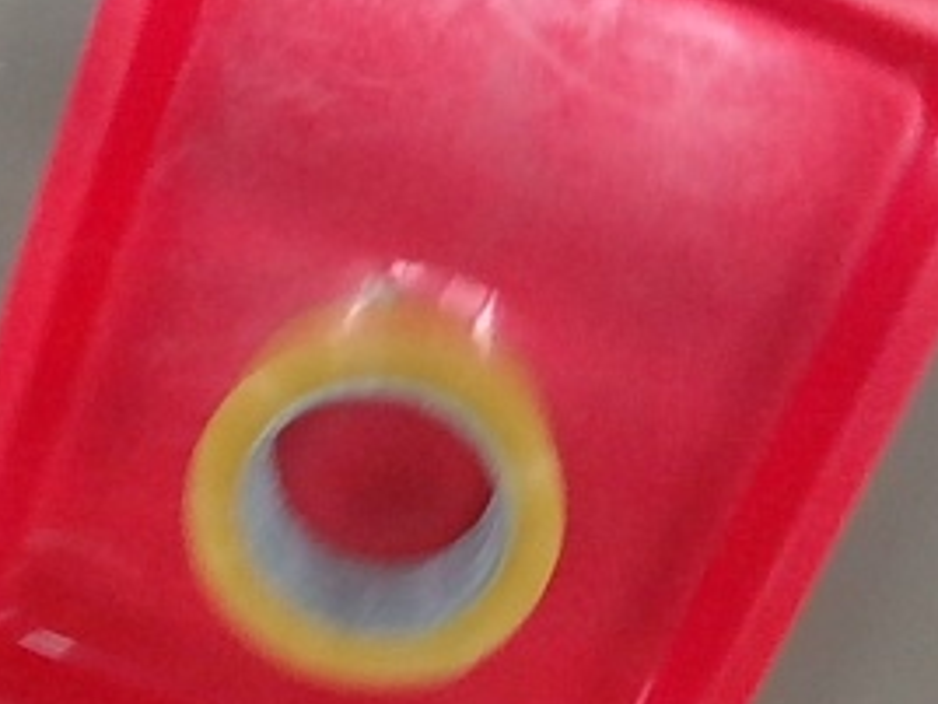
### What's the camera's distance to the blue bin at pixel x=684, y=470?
I'd need a view that shows the blue bin, and this one doesn't.

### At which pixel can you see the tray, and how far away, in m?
x=537, y=36, 0.409m

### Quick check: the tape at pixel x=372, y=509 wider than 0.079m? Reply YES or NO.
YES

